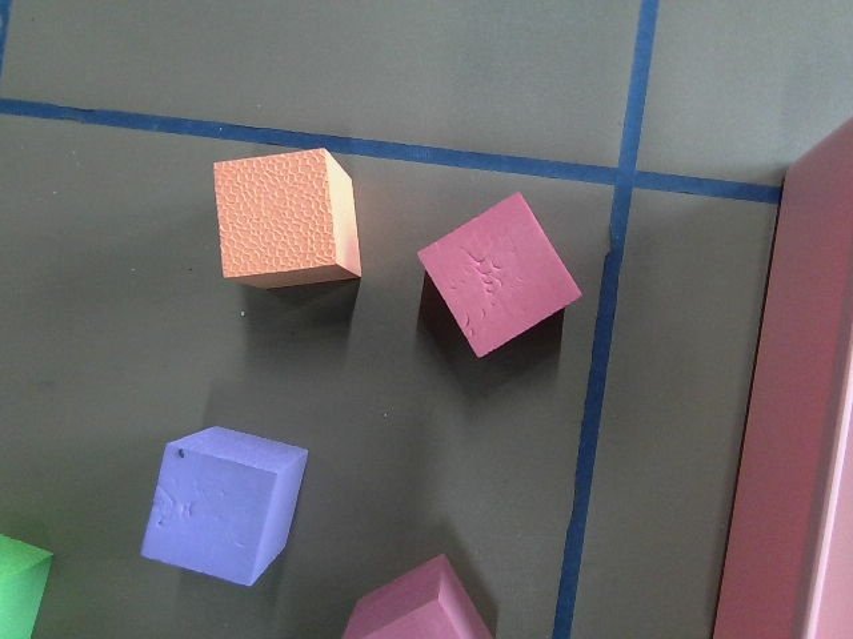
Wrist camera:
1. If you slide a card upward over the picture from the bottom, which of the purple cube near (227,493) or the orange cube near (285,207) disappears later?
The orange cube
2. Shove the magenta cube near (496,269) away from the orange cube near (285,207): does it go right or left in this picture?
Right
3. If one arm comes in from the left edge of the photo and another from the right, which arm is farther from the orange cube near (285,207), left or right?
Right
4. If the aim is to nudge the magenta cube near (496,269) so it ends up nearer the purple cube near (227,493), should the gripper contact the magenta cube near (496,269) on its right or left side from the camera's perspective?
Right
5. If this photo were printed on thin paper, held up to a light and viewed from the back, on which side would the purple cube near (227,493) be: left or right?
Right
